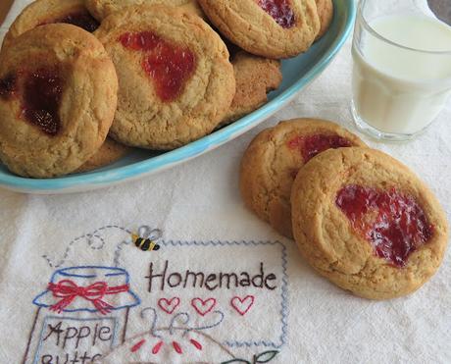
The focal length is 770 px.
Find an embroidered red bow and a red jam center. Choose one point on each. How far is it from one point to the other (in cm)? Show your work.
Embroidered red bow: at (83, 292), depth ≈ 39.2 cm
Red jam center: at (386, 221), depth ≈ 39.1 cm
Gap across the image ≈ 15.9 cm
Depth gap = 39.2 − 39.1 = 0.1 cm
Distance = √(gap across the image² + depth gap²) = √(15.9² + 0.1²) = 15.9 cm
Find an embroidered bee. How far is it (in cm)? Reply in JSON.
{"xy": [147, 238], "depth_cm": 41.4}
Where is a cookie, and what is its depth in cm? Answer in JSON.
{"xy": [167, 77], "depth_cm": 41.3}
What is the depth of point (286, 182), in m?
0.417
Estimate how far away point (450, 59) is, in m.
0.431
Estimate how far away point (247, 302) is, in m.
0.390
